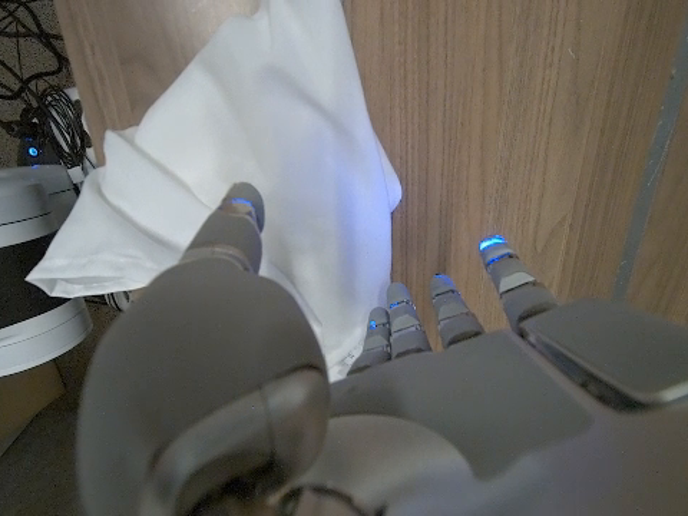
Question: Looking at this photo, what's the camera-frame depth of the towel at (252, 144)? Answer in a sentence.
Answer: It's roughly 19.1 centimetres from the lens.

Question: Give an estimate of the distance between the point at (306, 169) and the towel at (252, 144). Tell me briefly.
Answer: Roughly 3.5 centimetres.

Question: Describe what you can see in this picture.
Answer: Your grey robotic hand, with blue lights on its fingers, is over a wood-grain surface with a crumpled white cloth on it, and there are dark cables and a black-and-white object off to the left.

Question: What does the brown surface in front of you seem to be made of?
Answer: It seems to be made of wood or a wood-grain laminate.

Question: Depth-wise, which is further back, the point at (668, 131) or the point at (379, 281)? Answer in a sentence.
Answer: My answer is the point at (668, 131).

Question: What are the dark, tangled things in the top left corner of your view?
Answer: They look like black cables.

